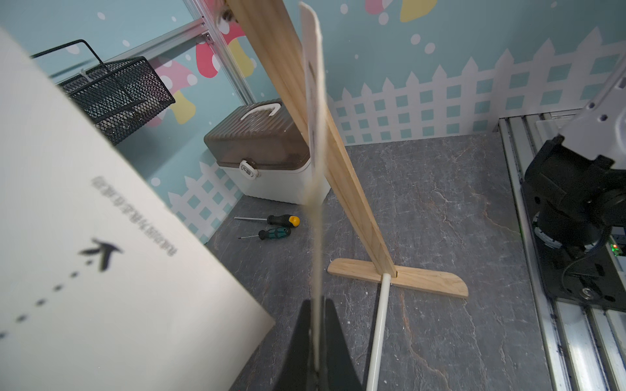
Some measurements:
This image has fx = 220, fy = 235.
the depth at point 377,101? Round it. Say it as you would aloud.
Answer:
Sixty-two centimetres.
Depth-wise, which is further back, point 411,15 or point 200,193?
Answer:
Point 200,193.
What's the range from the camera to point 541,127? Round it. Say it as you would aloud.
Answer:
Forty-seven centimetres.
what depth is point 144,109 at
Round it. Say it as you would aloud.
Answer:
Forty-one centimetres.
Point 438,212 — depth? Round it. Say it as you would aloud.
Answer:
Forty-three centimetres.
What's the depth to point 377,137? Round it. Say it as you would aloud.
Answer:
Seventy-one centimetres.
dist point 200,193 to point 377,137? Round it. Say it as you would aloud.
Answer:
Fifty-eight centimetres.
